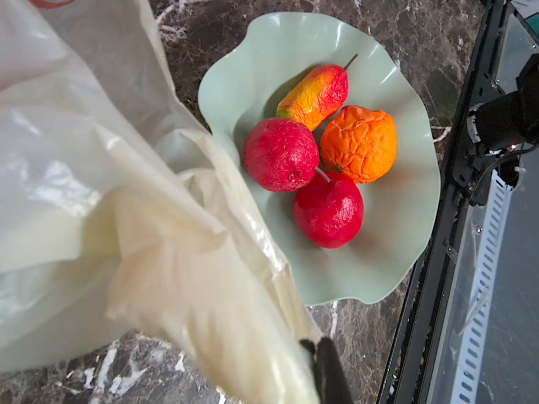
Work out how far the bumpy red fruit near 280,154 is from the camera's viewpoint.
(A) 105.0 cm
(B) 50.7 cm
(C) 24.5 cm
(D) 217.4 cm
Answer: C
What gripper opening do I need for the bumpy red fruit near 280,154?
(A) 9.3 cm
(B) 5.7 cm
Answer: B
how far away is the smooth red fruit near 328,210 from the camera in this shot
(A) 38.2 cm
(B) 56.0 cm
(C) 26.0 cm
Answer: C
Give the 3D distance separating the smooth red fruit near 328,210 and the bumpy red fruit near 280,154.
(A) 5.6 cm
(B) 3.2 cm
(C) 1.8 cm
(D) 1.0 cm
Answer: A
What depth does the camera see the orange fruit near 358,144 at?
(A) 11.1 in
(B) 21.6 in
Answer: A
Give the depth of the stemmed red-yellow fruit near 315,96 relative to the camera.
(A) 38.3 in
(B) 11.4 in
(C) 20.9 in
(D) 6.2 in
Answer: B
